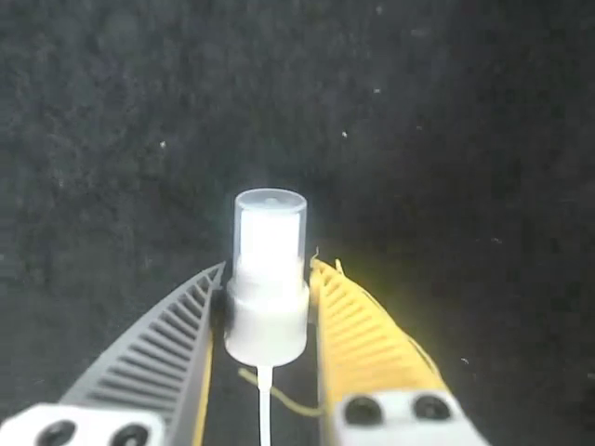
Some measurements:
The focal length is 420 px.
- From where this photo was taken, how far away is the black table located at (446, 121)? Measure in centimeters.
- 10.9 centimeters.
- Work out which of pixel (41, 346) and pixel (239, 192) is closer to the camera.
- Pixel (239, 192).
- distance camera pixel (229, 111)
Measure in centimeters.
- 10.7 centimeters.
